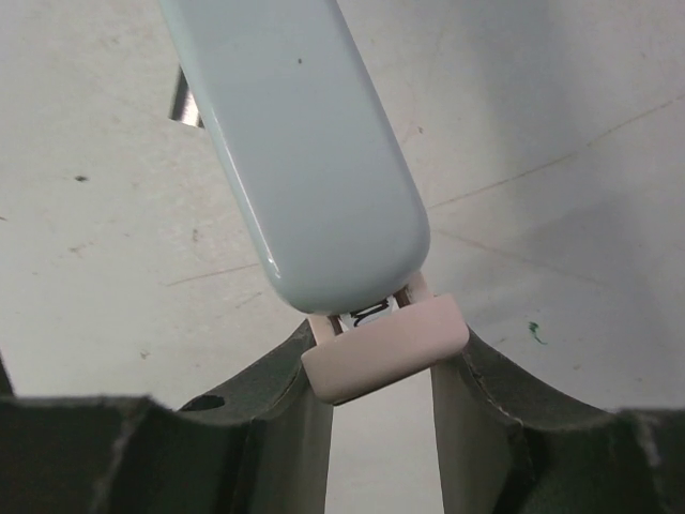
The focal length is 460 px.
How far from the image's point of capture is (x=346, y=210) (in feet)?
0.225

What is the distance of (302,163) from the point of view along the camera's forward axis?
0.069m

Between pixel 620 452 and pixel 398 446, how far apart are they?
196mm

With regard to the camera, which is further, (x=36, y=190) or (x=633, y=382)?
(x=36, y=190)

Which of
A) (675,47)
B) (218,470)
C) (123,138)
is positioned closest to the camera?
(218,470)

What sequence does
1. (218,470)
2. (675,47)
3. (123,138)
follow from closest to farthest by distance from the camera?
(218,470), (675,47), (123,138)

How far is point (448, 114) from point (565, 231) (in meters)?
0.072

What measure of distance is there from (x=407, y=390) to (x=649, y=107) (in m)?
0.161

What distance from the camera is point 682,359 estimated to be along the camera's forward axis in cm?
18.9

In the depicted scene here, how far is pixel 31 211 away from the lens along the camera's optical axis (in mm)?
229

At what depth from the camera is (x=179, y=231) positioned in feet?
0.718

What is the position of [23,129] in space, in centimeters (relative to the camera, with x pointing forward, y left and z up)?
(22.5, 14.5, 5.8)

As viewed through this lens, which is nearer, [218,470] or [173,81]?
[218,470]

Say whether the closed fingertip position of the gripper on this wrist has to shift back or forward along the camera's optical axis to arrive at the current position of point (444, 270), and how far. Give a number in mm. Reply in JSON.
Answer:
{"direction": "forward", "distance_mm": 53}

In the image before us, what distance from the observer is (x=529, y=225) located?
7.61 inches

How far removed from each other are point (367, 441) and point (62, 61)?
0.221 metres

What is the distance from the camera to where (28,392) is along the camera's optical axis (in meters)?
0.242

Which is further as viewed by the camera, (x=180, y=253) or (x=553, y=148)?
(x=180, y=253)

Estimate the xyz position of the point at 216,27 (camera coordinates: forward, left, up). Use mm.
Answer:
(72, 19, 35)

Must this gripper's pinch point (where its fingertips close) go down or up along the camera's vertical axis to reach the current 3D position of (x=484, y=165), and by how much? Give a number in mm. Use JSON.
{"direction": "up", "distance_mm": 56}

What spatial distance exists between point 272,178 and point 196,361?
177 mm

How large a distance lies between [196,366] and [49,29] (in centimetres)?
16.5

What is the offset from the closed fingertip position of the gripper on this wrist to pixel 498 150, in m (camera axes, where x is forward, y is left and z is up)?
(0.043, -0.053, 0.063)

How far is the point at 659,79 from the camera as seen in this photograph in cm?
17.8

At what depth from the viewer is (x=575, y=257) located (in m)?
0.192

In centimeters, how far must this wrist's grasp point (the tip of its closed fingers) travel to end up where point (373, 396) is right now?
8.1

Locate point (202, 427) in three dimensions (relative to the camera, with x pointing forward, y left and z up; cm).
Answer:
(4.3, 1.2, -1.5)
